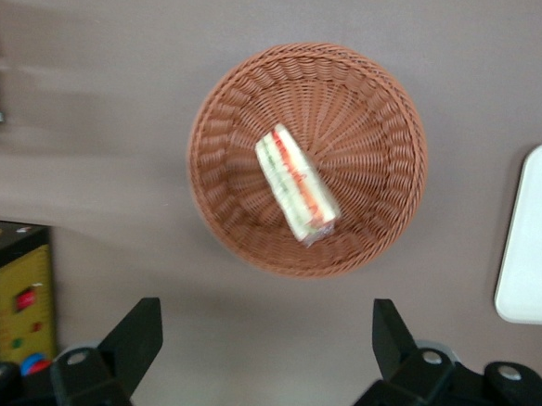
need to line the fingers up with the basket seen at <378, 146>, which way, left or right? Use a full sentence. The basket seen at <378, 146> lies to the gripper's right.
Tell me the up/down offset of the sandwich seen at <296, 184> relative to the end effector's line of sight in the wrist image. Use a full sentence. Viewed through the wrist-mounted camera, the sandwich seen at <296, 184> is displaced vertically from the gripper's boresight by 1.6 cm up.
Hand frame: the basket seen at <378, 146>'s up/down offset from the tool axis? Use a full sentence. Viewed through the wrist-mounted camera, the basket seen at <378, 146> is displaced vertically from the gripper's boresight by 5.4 cm up.
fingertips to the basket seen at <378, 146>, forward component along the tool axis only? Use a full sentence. Counting only the direction the gripper points, the basket seen at <378, 146> is ahead of the jaw tips by 32.4 cm.
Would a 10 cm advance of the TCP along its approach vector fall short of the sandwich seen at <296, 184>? Yes.
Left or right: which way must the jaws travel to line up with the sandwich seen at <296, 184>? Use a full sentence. In this image, the sandwich seen at <296, 184> sits on the gripper's right.
